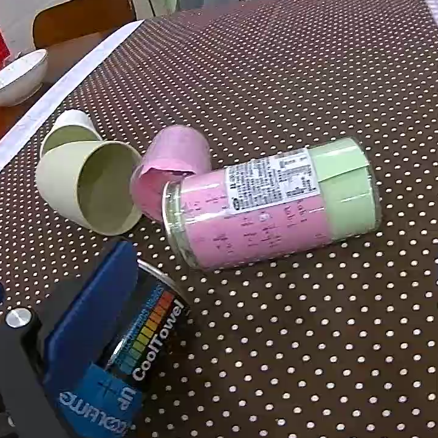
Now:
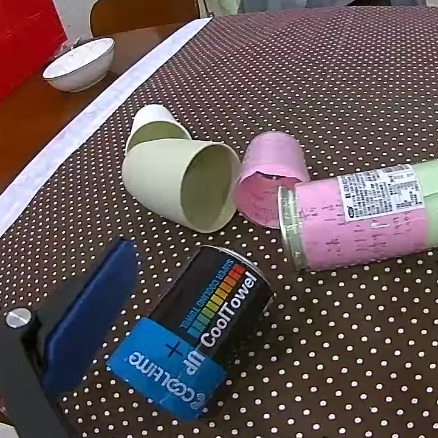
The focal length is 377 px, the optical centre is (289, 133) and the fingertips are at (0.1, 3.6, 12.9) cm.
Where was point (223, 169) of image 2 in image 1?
[127, 169]
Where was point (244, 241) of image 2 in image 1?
[151, 242]
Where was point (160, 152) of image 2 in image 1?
[65, 155]
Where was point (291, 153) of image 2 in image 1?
[191, 147]
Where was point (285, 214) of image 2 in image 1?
[170, 210]
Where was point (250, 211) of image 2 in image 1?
[154, 210]
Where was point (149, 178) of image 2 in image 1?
[56, 183]
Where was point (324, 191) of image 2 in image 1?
[210, 182]
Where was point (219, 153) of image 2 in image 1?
[121, 152]
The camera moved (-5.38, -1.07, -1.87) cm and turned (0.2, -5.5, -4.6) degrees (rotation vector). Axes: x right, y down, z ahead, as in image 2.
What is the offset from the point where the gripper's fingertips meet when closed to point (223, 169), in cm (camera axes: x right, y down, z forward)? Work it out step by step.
Same point in image 1: (127, 169)
Lens distortion: too large to triangulate
Depth: about 33.7 cm
Right of the camera = (x - centre x) * depth / focal length = (223 - 289) * 33.7 / 377 = -5.9 cm
Down from the camera = (y - centre y) * depth / focal length = (169 - 133) * 33.7 / 377 = 3.2 cm
From the fingertips = (right, down, depth) - fingertips = (-5.9, 3.2, 33.7) - (0.1, 3.6, 12.9) = (-6.0, -0.4, 20.8) cm
Would closing now pinch that exact spot? no
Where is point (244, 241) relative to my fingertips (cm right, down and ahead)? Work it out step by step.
Same point in image 1: (151, 242)
Lens distortion: too large to triangulate
Depth: about 31.4 cm
Right of the camera: about -3.9 cm
Down from the camera: about 9.3 cm
From the fingertips = (right, down, depth) - fingertips = (-3.9, 9.3, 31.4) - (0.1, 3.6, 12.9) = (-4.0, 5.7, 18.5) cm
Would closing now pinch that exact spot? no
